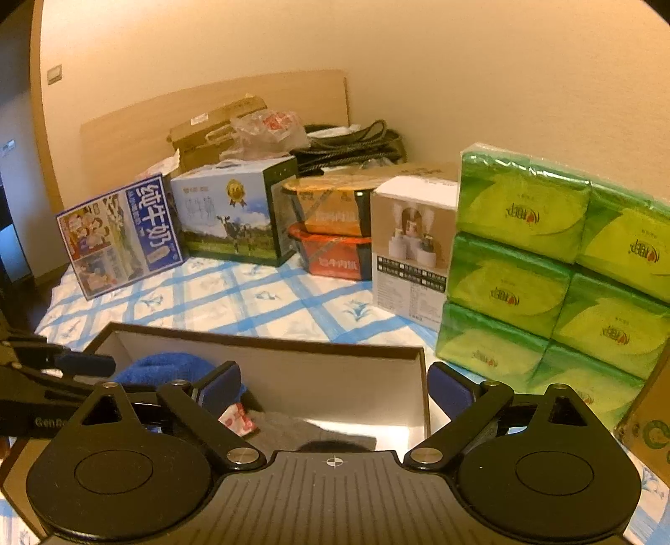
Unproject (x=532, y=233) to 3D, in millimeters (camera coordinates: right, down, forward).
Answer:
(185, -52, 249)

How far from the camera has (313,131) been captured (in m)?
1.277

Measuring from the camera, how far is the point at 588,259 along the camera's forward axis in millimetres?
215

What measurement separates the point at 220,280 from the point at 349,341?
323 millimetres

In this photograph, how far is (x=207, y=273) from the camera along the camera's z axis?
635 millimetres

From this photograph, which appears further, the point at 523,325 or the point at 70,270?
the point at 70,270

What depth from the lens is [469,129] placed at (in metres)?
0.886

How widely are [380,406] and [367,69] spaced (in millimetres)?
1474

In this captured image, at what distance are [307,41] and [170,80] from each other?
70.4 centimetres

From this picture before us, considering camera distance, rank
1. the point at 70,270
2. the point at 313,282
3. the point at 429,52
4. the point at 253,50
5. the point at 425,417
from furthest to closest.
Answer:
the point at 253,50 > the point at 429,52 > the point at 70,270 > the point at 313,282 > the point at 425,417

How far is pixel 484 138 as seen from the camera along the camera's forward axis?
33.46 inches

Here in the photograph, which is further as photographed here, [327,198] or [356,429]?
[327,198]

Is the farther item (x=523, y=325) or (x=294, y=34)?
(x=294, y=34)

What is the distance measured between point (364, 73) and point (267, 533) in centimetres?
161.4

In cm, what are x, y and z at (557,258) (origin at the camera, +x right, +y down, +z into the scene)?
(20.7, -2.9, 23.8)

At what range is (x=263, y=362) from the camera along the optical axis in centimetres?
27.4

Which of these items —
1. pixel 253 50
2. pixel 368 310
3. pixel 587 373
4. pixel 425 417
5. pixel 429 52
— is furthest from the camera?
pixel 253 50

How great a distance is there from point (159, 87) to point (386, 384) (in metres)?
1.521

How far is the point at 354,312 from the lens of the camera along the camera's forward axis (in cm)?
47.6

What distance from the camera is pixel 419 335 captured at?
42.1cm

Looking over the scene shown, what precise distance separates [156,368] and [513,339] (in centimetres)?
36.6

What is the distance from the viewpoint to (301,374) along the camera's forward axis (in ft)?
0.899

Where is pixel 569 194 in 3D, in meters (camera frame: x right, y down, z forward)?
(0.206, -0.083, 0.210)
